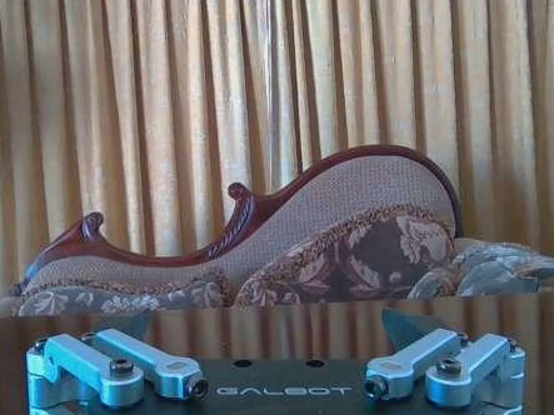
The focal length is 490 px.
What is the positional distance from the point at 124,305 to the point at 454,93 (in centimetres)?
178.3

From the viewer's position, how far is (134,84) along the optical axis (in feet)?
7.602

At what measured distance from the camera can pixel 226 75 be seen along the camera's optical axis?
91.00 inches

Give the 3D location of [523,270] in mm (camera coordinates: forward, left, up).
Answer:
(1214, -590, -152)

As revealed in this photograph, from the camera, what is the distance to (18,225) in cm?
237.1

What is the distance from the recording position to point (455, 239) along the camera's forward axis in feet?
5.376

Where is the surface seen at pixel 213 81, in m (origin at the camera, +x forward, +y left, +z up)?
(2.324, 0.308, 0.603)

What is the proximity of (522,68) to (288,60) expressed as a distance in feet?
3.606

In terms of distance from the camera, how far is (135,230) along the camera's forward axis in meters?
2.346

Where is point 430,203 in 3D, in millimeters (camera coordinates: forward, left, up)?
(1761, -538, 16)

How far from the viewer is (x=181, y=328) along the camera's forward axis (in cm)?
55.7

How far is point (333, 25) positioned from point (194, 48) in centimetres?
67.4

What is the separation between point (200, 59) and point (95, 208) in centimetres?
88.5

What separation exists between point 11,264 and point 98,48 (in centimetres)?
116.9

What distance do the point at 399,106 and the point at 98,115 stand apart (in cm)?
145.7

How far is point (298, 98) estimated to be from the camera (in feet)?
7.719

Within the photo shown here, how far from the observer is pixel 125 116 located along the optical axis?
7.616 feet

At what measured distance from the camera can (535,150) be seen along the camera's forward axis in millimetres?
2378
